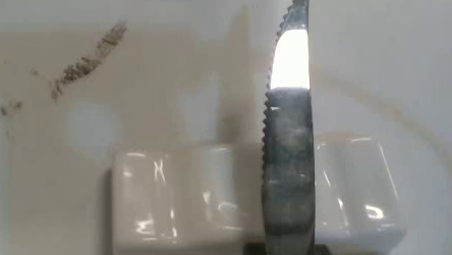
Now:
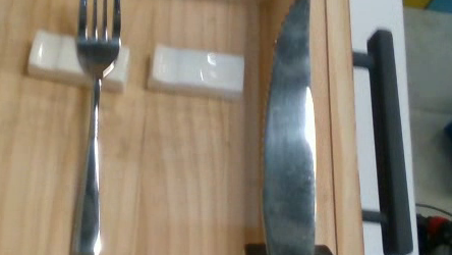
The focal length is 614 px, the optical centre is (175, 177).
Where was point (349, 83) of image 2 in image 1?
out of view
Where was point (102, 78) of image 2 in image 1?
out of view
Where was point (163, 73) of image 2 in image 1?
out of view
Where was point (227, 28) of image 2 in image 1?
out of view
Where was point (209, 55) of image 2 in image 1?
out of view
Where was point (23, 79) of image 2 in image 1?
out of view
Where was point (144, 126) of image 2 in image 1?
out of view
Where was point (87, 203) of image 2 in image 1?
out of view
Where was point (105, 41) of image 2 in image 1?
out of view
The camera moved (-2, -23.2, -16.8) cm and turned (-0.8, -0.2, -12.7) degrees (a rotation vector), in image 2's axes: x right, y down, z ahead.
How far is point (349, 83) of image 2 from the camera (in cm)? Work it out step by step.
In image 1: out of view, so can't triangulate
Depth by eye: about 40.7 cm
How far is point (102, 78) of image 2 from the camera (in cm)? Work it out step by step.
In image 1: out of view, so can't triangulate
Depth by eye: about 46.5 cm
